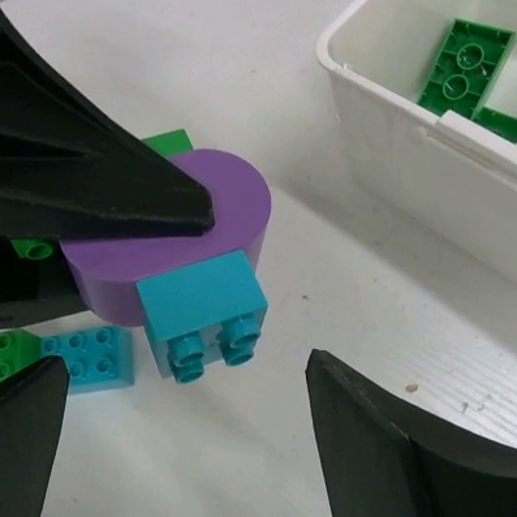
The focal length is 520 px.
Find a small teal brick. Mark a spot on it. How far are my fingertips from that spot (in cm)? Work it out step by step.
Where the fingertips would meet: pixel (186, 364), depth ≈ 14.9 cm
Small teal brick: pixel (95, 353), depth ≈ 27.9 cm
Forward = object depth - fingertip depth = 27.9 - 14.9 = 13.0 cm
Right of the fingertips ≈ -5.4 cm
Down from the fingertips ≈ 1.1 cm
Distance = √(forward² + right² + down²) = √(13.0² + (-5.4)² + 1.1²) = 14.1 cm
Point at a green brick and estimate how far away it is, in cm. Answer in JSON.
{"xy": [0, 353], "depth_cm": 27.2}
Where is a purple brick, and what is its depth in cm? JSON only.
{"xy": [107, 267], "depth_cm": 14.2}
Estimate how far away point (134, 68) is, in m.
0.368
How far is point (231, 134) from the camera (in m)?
0.326
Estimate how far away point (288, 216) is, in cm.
29.7
